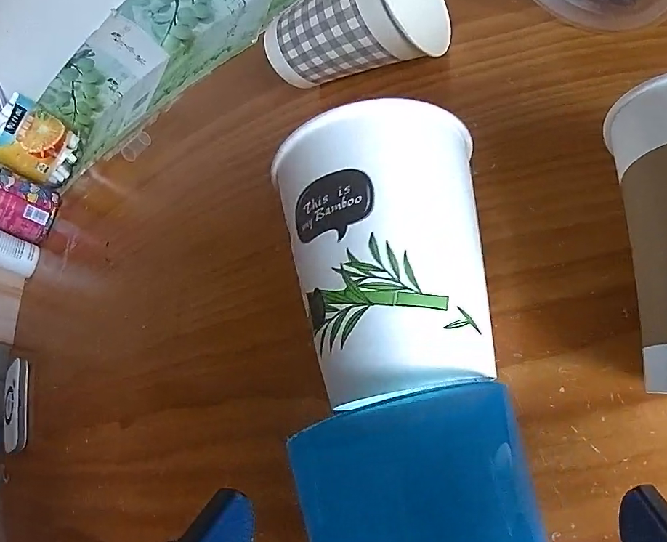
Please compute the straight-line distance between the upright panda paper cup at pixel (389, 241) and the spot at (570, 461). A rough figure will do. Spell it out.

Nine centimetres

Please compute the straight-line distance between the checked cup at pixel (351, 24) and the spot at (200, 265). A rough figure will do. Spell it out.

Fifteen centimetres

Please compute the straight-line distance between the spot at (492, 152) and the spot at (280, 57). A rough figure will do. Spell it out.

Thirteen centimetres

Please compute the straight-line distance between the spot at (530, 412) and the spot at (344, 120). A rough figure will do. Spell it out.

Eleven centimetres

